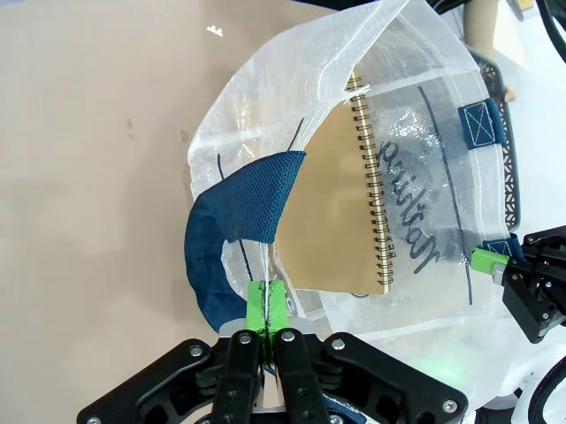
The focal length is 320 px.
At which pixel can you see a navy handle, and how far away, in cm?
(240, 212), 14.6 cm

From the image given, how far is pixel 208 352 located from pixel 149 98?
0.945 ft

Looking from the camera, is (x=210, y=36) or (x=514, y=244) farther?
(x=210, y=36)

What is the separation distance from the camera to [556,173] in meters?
0.935

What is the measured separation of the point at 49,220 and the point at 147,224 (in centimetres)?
10.1

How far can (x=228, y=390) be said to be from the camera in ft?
0.262

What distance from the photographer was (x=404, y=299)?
25.2cm

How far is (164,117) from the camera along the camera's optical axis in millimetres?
302

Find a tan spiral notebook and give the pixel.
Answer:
(340,199)

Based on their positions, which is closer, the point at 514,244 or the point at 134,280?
the point at 514,244

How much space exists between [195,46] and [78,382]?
1.277ft

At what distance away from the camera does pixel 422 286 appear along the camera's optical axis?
0.796ft

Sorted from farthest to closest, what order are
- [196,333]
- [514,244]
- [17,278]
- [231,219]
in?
1. [196,333]
2. [17,278]
3. [514,244]
4. [231,219]

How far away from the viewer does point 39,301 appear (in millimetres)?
237

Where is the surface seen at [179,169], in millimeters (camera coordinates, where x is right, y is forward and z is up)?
(-114, 313, 61)

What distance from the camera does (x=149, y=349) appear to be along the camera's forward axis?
0.966 feet

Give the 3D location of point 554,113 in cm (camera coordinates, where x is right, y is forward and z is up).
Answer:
(106.6, 90.1, 46.1)

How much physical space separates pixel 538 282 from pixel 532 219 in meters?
1.197

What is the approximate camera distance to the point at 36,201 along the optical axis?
237 millimetres
